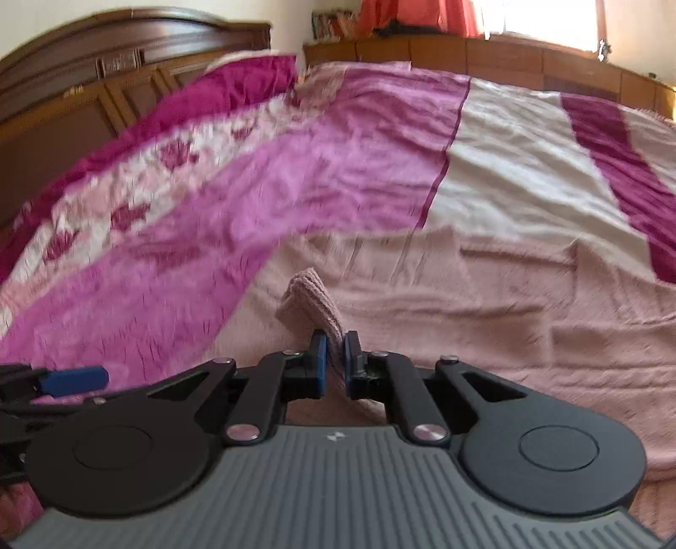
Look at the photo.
Need to know the nearer one: the spot at pixel [541, 126] or the spot at pixel [137, 112].
Answer: The spot at pixel [541, 126].
Depth-wise, how much farther is the spot at pixel [217, 120] than the spot at pixel [456, 296]?
Answer: 572 mm.
Which one's further back, the spot at pixel [135, 131] or the spot at pixel [521, 217]?
Answer: The spot at pixel [135, 131].
